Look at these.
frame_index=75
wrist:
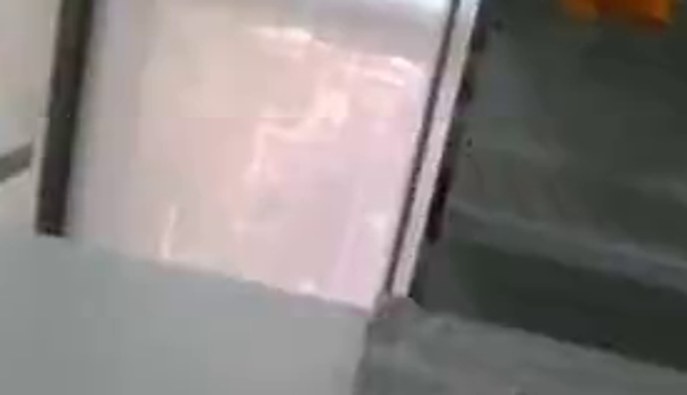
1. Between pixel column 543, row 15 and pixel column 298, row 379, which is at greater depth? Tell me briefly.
Looks like pixel column 543, row 15.
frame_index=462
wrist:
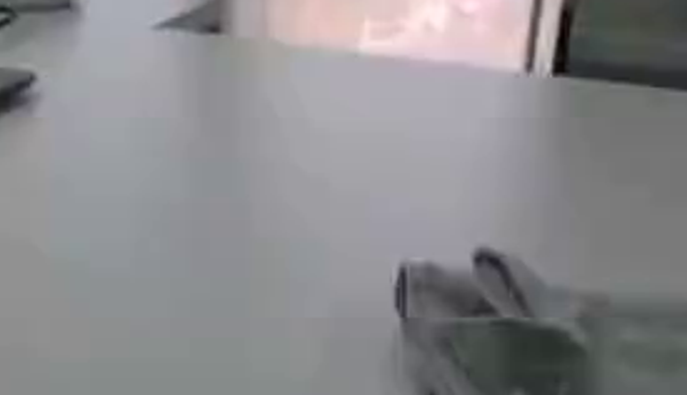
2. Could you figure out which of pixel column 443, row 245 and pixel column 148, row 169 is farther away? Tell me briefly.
Pixel column 148, row 169 is farther.
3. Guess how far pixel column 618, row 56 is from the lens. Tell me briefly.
About 1.11 m from the camera.
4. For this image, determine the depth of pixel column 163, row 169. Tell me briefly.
It's roughly 0.39 m from the lens.
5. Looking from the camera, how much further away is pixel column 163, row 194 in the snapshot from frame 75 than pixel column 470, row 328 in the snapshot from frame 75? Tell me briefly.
Around 1.21 m, I think.
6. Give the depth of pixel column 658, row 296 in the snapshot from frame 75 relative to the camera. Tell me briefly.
1.41 m.
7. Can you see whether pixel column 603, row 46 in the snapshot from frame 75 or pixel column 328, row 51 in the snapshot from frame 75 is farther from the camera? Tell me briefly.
Pixel column 328, row 51 in the snapshot from frame 75 sits farther back.
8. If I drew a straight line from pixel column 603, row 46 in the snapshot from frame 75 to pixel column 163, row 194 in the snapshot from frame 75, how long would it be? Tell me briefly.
Roughly 0.92 m.
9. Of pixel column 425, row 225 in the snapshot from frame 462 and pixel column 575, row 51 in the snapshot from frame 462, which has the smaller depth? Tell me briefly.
Pixel column 425, row 225 in the snapshot from frame 462 sits closer.
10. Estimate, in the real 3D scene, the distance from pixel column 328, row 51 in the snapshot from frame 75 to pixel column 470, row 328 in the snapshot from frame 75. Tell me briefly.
About 1.17 m, straight-line.
